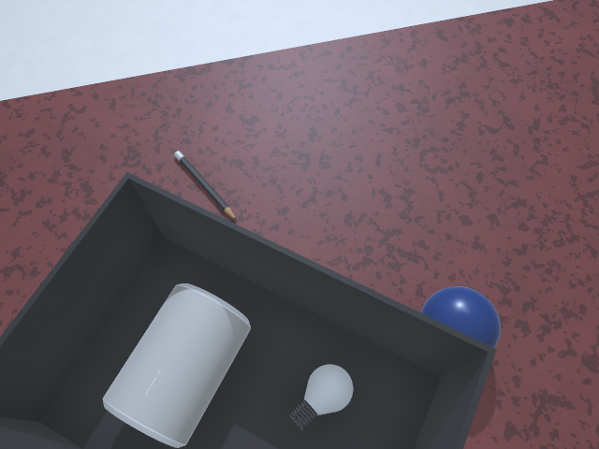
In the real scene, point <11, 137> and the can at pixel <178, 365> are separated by 0.350 metres, point to point.
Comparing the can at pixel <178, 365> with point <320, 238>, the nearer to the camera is the can at pixel <178, 365>.
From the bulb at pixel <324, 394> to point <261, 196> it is 0.212 metres.
